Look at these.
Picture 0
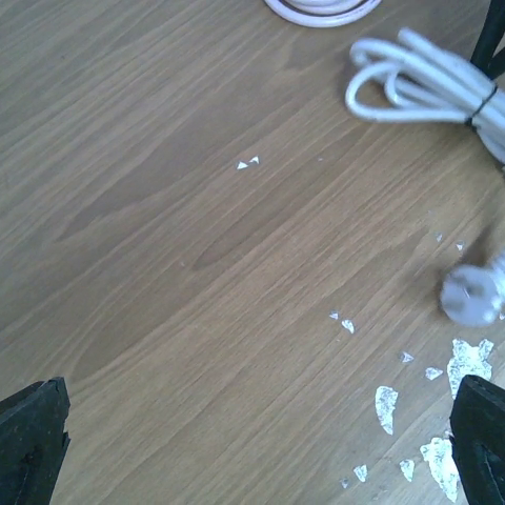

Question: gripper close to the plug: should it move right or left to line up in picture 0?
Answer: right

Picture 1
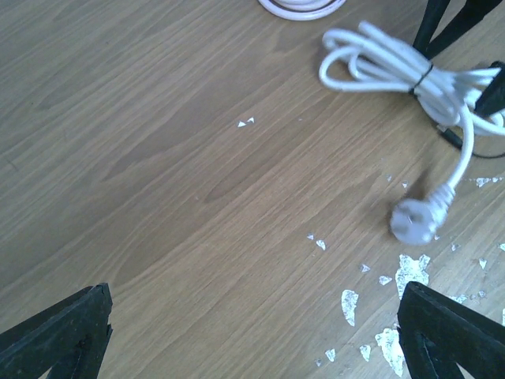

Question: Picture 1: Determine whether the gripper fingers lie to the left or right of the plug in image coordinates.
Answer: left

